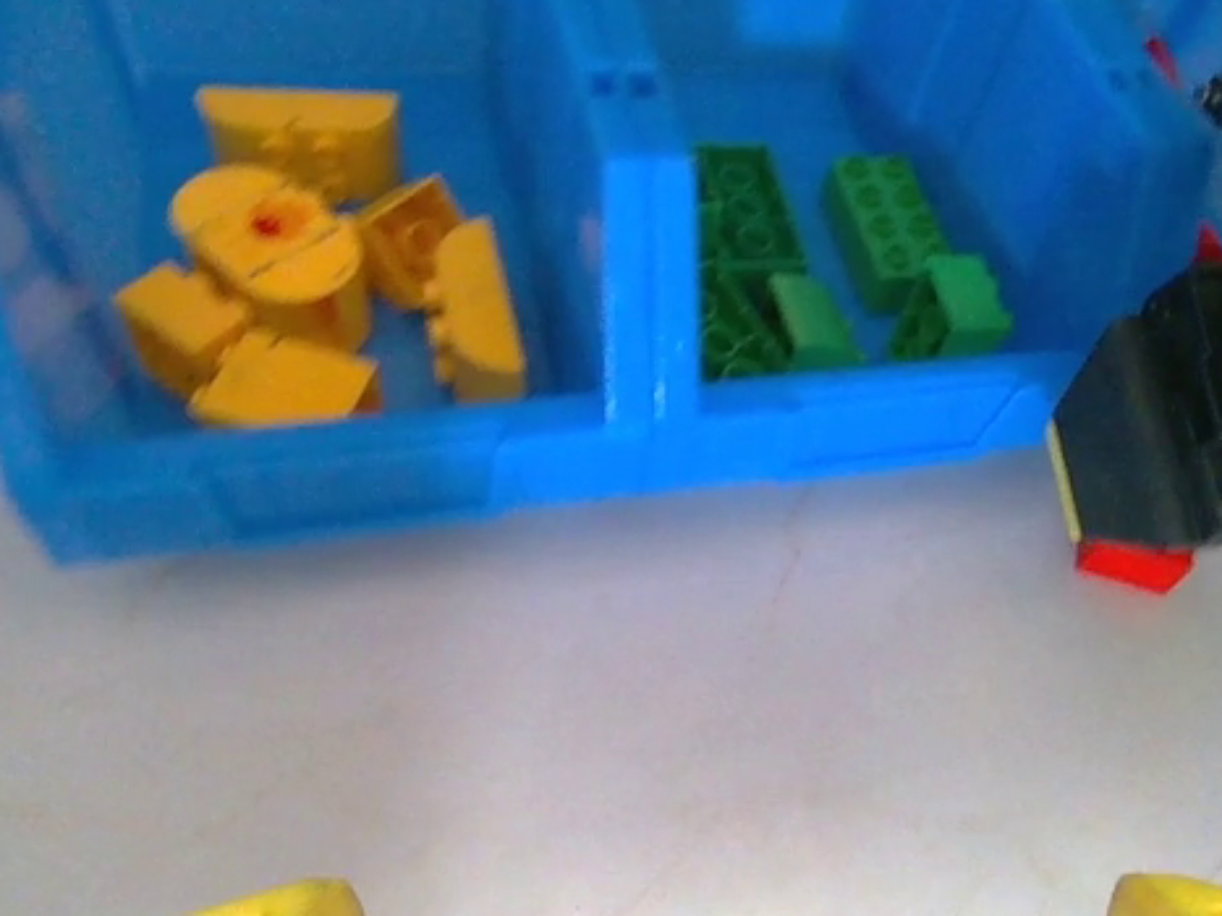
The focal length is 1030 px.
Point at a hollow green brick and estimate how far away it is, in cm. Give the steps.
Location: (883, 221)
Edge pixels: (841, 246), (930, 207)
Size in pixels = sqrt((930 - 841)^2 + (246 - 207)^2) = 97 px
Real size: about 3.7 cm
Depth = focal length * real size / size in pixels = 1030 * 3.7 / 97 = 39.3 cm
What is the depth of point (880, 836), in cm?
28.4
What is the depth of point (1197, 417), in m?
0.244
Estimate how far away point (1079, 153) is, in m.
0.309
